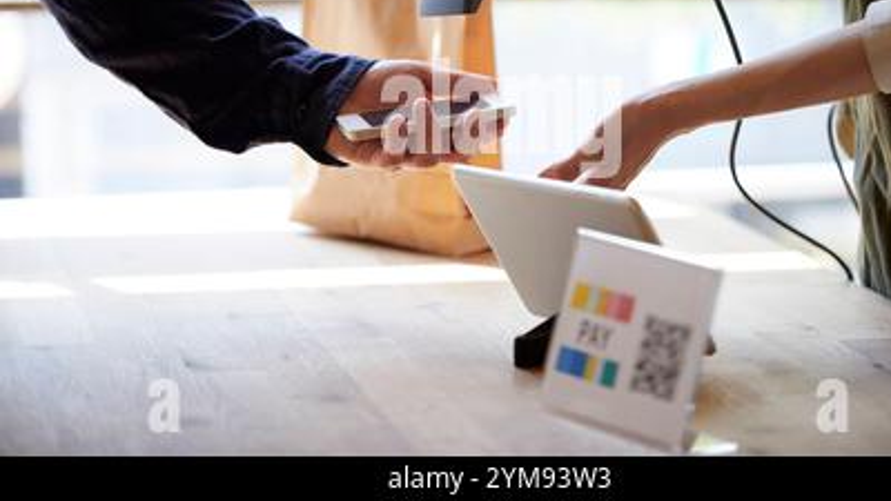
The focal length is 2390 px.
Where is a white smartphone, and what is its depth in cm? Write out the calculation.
Location: (439, 112)
Opposite edges: (339, 128), (513, 105)
Apparent size = √((513 - 339)² + (128 - 105)²) = 176 px
True size ≈ 15.4 cm
Distance = focal length · true size / apparent size = 2390 · 15.4 / 176 = 209.1 cm
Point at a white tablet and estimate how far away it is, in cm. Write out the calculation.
Location: (544, 226)
Opposite edges: (473, 214), (658, 241)
Apparent size = √((658 - 473)² + (241 - 214)²) = 187 px
True size ≈ 15.2 cm
Distance = focal length · true size / apparent size = 2390 · 15.2 / 187 = 194.3 cm
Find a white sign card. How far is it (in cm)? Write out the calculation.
Location: (631, 337)
Opposite edges: (627, 433), (635, 241)
Apparent size = √((635 - 627)² + (433 - 241)²) = 192 px
True size ≈ 13.7 cm
Distance = focal length · true size / apparent size = 2390 · 13.7 / 192 = 170.5 cm
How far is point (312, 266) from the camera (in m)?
2.368
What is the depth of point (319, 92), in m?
2.121
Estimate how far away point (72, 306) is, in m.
2.199
